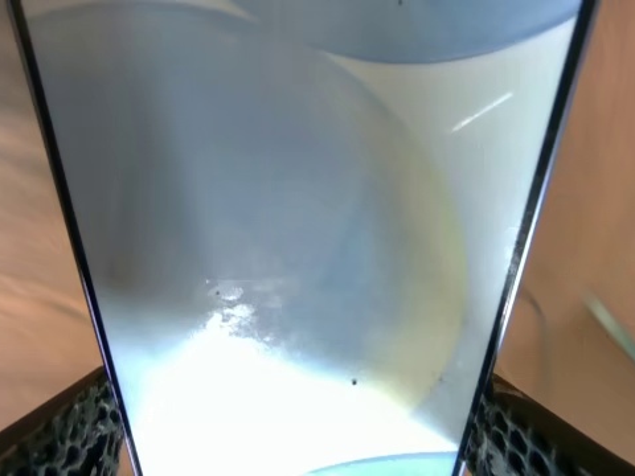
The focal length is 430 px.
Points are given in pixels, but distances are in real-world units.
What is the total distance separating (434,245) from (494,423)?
4.3 cm

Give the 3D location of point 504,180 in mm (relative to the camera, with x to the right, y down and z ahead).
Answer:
(26, -8, 60)

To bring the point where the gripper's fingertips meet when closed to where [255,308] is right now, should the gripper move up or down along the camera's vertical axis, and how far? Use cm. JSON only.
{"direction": "up", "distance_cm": 2.2}

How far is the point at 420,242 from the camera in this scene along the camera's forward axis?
6.5 cm

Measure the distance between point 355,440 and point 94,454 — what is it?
50 mm

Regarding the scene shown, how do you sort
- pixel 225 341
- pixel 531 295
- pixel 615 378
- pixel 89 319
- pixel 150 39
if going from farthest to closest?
pixel 615 378, pixel 531 295, pixel 89 319, pixel 225 341, pixel 150 39

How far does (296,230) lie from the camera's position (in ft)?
0.211

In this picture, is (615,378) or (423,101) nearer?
(423,101)

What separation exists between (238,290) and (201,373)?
0.065ft

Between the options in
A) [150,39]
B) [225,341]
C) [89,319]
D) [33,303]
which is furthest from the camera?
[89,319]

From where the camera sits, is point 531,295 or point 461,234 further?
point 531,295

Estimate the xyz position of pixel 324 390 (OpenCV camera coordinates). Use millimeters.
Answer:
(1, 28, 78)

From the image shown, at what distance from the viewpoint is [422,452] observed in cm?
8.5

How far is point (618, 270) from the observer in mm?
621

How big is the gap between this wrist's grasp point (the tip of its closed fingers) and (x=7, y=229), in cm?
14.1

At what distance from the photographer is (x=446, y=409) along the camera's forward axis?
0.080 metres

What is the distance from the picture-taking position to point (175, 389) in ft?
0.262

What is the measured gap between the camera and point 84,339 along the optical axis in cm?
23.9

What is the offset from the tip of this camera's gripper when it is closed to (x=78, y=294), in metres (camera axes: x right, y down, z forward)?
(-0.115, -0.006, 0.114)

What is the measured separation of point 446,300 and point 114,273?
53mm

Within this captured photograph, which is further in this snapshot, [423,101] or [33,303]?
[33,303]

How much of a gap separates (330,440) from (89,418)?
4.5cm

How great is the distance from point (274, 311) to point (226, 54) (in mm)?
40

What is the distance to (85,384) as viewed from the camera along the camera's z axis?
0.258 feet

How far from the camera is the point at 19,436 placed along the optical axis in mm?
61

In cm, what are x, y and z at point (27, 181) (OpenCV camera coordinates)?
(-10.6, -2.0, 15.2)

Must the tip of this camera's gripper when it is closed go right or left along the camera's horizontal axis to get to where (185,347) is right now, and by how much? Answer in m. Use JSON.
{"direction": "left", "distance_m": 0.019}
